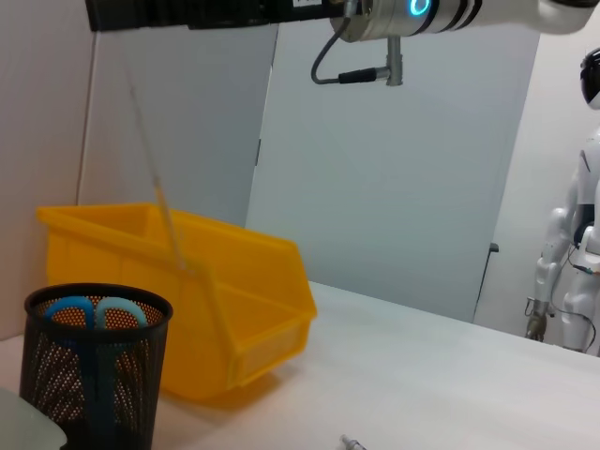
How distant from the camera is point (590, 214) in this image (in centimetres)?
191.7

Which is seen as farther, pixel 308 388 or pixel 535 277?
pixel 535 277

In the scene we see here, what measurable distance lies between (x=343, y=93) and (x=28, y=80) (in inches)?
20.29

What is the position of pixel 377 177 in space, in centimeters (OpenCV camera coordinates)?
(13.3, -7.9, 90.8)

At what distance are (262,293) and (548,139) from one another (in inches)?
88.54

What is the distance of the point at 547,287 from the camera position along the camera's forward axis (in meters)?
2.22

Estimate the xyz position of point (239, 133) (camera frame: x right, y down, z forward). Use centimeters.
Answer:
(-7.9, -13.7, 83.2)

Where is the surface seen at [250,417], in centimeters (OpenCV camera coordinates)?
(-3.4, 14.9, 44.9)

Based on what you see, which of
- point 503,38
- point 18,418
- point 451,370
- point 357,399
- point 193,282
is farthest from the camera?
point 503,38

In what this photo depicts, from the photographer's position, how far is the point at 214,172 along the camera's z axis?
789mm

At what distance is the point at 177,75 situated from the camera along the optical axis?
659mm

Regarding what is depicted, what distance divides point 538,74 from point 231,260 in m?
2.29

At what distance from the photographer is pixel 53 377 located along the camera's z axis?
312 mm

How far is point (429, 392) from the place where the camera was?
0.55m

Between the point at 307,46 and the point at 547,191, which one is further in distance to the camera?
the point at 547,191

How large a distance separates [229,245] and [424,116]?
46.4cm

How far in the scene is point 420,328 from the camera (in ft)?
2.44

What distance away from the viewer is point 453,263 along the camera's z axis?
93.0 centimetres

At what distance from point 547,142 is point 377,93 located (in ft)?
6.04

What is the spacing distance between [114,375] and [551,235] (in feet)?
7.08

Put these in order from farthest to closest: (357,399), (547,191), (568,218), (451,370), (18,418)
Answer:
(547,191) > (568,218) > (451,370) > (357,399) > (18,418)

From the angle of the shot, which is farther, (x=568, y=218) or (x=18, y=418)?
(x=568, y=218)

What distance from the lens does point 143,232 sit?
60.6 cm
